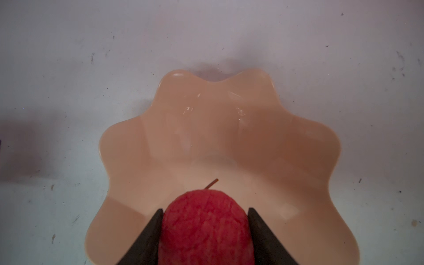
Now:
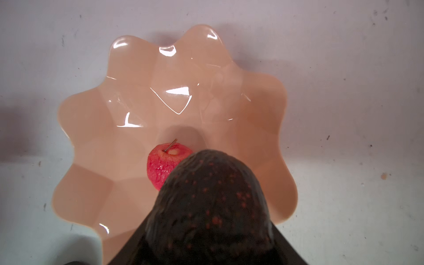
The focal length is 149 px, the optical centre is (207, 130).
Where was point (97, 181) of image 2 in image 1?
[131, 217]
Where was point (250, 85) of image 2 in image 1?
[299, 129]
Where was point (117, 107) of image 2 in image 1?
[156, 137]
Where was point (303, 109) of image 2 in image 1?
hidden
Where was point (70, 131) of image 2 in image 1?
[110, 162]
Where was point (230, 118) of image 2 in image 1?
[272, 158]
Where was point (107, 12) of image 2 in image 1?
[141, 36]
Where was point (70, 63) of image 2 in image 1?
[96, 82]
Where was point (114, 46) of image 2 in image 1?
[166, 79]
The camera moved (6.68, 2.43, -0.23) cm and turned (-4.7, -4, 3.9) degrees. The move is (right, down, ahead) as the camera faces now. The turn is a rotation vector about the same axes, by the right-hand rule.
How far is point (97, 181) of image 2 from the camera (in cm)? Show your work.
In image 1: (131, 217)
Lens distortion: small, but non-square pixels can throw off triangulation
Depth ≈ 18.1 cm
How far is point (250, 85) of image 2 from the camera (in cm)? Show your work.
In image 1: (299, 129)
Lens distortion: small
With the camera's turn undone = (299, 129) rotated by (4.7, 4, -3.9) degrees = (314, 109)
Shift in x = 314 - 250 = 64 px
Pixels from centre = 314 - 207 = 107 px
Depth = (focal length · move right - pixels from centre · move ahead) / shift = (149 · 6.68 - 107 · (-0.23)) / 64 = (995.32 - (-24.61)) / 64 = 1019.93 / 64 = 15.9 cm
